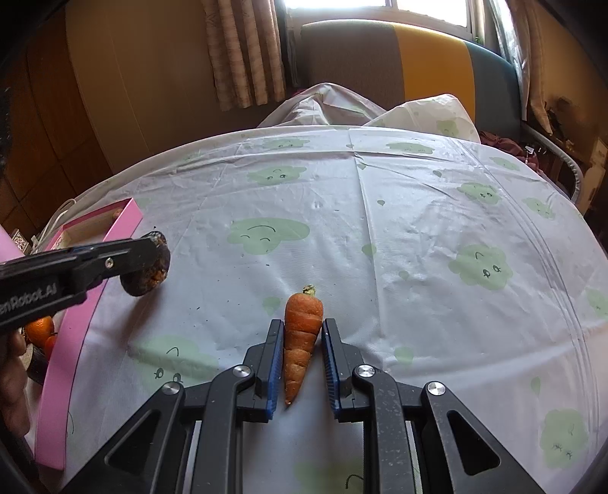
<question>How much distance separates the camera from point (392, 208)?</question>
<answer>Close to 191 millimetres.</answer>
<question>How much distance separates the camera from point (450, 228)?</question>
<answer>Close to 169 millimetres.</answer>
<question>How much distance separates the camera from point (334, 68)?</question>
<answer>Close to 656 millimetres.</answer>
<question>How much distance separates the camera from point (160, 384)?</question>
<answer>Close to 109 millimetres.</answer>
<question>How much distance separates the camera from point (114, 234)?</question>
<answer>Close to 185 millimetres.</answer>
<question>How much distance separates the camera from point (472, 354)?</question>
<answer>Close to 101 millimetres.</answer>
